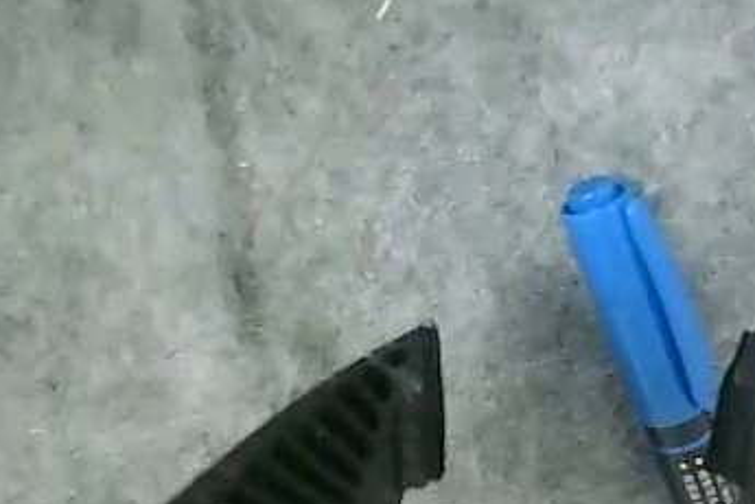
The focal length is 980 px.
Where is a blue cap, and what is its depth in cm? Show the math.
Pixel: (635, 283)
Opposite edges: (608, 328), (689, 295)
Apparent size = √((689 − 608)² + (328 − 295)²) = 87 px
Physical size ≈ 1.4 cm
Depth = focal length × physical size / apparent size = 980 × 1.4 / 87 = 15.8 cm
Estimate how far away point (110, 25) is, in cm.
13.8
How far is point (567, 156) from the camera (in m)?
0.153
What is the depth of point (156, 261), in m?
0.146
